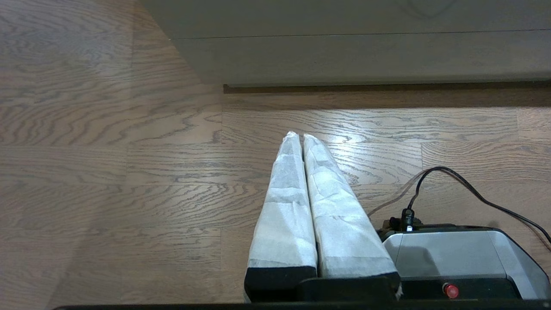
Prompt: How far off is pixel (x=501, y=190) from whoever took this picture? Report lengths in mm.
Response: approx. 846 mm

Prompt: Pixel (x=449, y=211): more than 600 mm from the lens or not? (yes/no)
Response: yes

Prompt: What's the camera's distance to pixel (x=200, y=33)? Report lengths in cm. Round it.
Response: approx. 55 cm

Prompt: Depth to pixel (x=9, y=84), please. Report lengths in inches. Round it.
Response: approx. 36 in

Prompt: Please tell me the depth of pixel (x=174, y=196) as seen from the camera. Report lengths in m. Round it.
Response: approx. 0.87 m

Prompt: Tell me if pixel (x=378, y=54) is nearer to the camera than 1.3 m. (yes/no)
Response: yes

